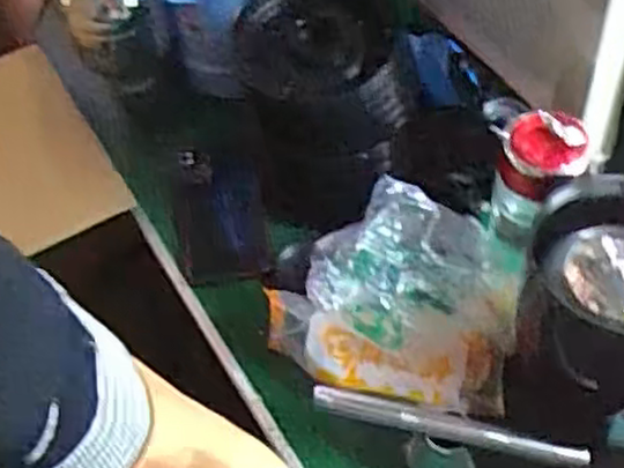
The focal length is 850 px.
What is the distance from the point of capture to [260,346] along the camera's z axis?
0.753 meters

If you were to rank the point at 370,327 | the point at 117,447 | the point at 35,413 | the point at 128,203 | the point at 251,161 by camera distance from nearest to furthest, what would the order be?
the point at 35,413 → the point at 117,447 → the point at 370,327 → the point at 128,203 → the point at 251,161

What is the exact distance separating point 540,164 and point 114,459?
1.349 ft

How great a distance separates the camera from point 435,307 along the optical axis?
0.636m

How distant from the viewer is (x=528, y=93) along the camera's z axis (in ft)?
2.611

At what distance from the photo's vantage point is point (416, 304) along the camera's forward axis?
633 mm

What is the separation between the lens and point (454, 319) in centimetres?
64.0

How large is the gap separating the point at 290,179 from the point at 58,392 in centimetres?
68.9

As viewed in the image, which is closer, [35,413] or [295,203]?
[35,413]

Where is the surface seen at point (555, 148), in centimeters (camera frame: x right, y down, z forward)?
(17.7, -6.2, 61.4)

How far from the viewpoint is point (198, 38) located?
33.51 inches

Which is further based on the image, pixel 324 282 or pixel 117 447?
pixel 324 282

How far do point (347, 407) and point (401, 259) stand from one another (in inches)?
4.52

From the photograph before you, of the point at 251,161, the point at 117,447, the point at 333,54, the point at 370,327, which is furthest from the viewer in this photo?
the point at 251,161

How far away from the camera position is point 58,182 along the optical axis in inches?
33.87

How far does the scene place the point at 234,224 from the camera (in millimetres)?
1025

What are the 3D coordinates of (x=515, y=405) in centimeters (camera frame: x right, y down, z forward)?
(16.4, 13.8, 66.8)

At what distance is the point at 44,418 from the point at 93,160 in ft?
1.976

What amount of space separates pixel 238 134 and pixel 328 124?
0.780ft

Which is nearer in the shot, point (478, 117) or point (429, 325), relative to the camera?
point (429, 325)

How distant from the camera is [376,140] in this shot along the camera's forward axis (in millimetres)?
721

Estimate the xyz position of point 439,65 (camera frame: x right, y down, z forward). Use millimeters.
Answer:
(131, -171, 878)

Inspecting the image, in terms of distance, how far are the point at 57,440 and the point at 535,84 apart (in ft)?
2.000
